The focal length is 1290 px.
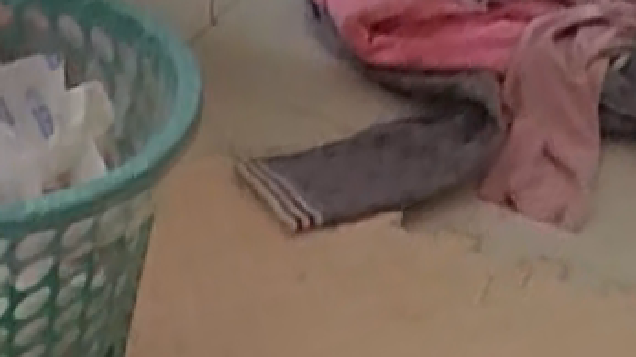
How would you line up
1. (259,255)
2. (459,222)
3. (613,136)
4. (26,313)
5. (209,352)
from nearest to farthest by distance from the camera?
1. (26,313)
2. (209,352)
3. (259,255)
4. (459,222)
5. (613,136)

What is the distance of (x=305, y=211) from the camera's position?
3.246 feet

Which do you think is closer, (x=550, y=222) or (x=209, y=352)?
(x=209, y=352)

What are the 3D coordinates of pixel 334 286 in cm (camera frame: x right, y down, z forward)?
(1.2, 7.8, 93.0)

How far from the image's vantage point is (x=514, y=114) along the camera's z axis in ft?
3.825

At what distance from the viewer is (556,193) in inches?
43.80

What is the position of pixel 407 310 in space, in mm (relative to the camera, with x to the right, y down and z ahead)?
(63, 94, 920)

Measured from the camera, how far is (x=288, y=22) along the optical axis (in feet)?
4.125

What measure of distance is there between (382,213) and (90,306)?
16.20 inches

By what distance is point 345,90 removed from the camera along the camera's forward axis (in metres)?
1.185

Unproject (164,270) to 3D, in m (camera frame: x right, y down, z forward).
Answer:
(-0.105, 0.063, 0.873)

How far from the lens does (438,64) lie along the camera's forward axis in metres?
1.203

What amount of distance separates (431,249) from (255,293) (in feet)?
0.545

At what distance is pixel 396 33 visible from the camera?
1.214 m

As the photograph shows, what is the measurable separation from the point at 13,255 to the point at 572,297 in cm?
51.9

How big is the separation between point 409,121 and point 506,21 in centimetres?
16.8

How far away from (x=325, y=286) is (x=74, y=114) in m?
0.255

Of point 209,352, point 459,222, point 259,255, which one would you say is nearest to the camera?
point 209,352

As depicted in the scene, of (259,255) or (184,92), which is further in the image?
(259,255)

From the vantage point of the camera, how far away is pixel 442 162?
1.104 metres

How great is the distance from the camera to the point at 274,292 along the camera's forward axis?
0.906 m

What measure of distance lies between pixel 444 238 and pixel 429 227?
0.018 m

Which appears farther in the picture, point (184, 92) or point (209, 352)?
point (209, 352)
